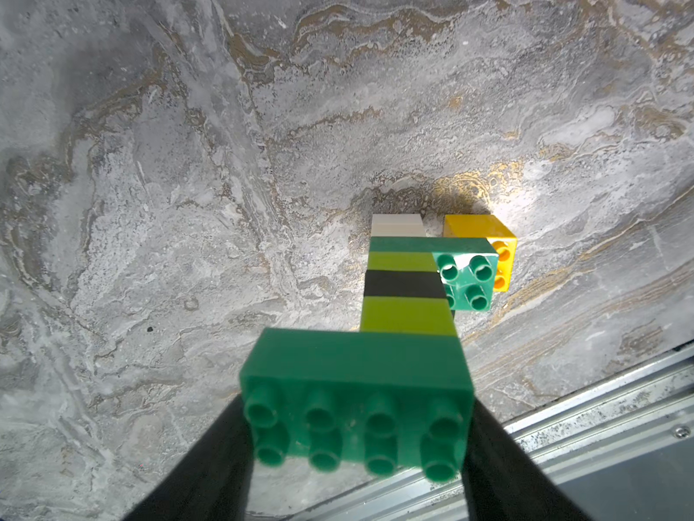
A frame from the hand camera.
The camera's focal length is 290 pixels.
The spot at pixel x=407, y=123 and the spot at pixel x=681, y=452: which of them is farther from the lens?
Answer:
the spot at pixel x=681, y=452
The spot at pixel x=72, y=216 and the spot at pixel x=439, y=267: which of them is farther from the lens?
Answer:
the spot at pixel x=72, y=216
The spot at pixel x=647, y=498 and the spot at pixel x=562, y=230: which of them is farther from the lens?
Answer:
the spot at pixel x=647, y=498
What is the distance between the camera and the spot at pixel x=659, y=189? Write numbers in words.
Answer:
sixteen centimetres
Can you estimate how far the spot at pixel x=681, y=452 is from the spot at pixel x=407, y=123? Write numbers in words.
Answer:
thirty-five centimetres
